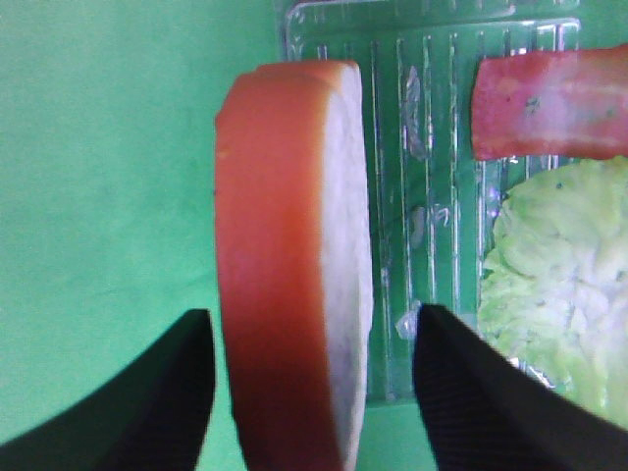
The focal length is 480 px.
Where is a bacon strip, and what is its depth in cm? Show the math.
Location: (549, 103)
Edge pixels: (548, 51), (550, 154)
Span in pixels = sqrt((550 - 548)^2 + (154 - 51)^2) = 103 px
True span: about 4.3 cm
Distance = focal length * true span / span in pixels = 480 * 4.3 / 103 = 20.0 cm
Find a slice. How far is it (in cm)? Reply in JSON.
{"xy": [294, 265], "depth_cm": 7.7}
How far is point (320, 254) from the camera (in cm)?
7.8
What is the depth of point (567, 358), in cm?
22.5
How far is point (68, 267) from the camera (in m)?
0.217
